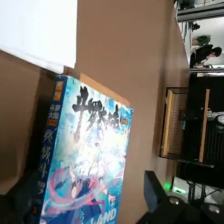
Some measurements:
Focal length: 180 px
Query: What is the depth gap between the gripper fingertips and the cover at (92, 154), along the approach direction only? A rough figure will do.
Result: 4 centimeters
